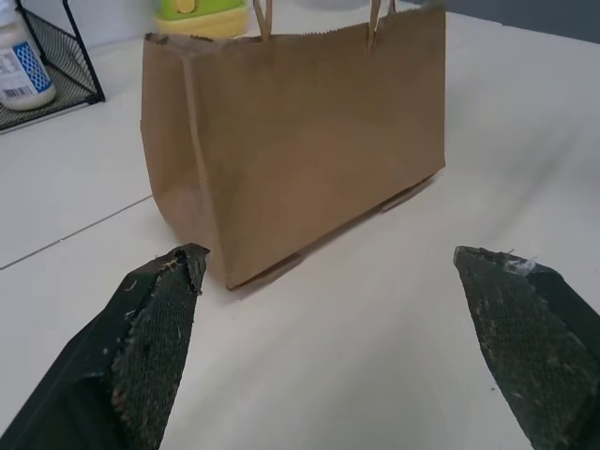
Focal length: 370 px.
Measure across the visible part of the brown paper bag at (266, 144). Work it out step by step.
Actual size: about 22.0 cm
Endpoints: (144, 145), (443, 143)
Size in pixels = sqrt((443 - 144)^2 + (145 - 143)^2) = 299 px
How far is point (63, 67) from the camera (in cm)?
49.1
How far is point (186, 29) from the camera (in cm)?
55.5
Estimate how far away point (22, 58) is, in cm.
39.7
